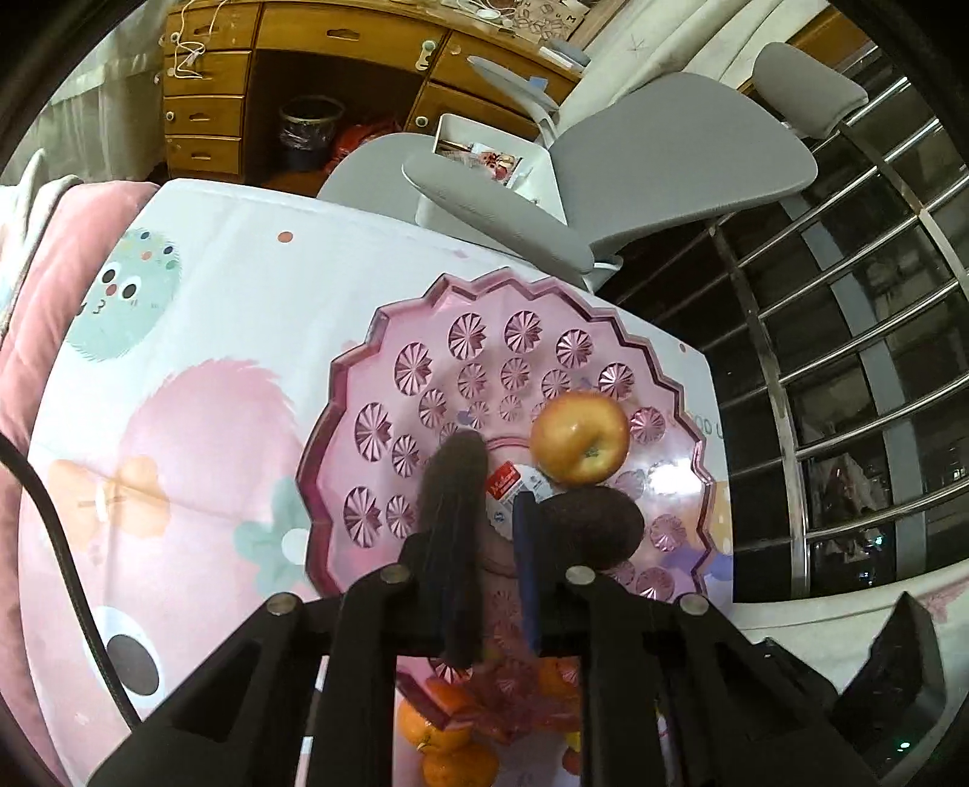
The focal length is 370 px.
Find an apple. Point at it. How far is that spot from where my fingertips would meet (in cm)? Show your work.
Where the fingertips would meet: pixel (482, 508), depth ~ 13.1 cm
Apple: pixel (580, 435), depth ~ 21.4 cm
Forward = object depth - fingertip depth = 21.4 - 13.1 = 8.3 cm
Right of the fingertips ~ 5.8 cm
Down from the fingertips ~ -2.0 cm
Distance = sqrt(forward**2 + right**2 + down**2) = sqrt(8.3**2 + 5.8**2 + (-2.0)**2) = 10.3 cm
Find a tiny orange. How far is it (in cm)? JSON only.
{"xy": [415, 727], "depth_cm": 14.2}
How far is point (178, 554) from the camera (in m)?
0.145
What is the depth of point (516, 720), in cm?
13.4
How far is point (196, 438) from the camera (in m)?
0.171
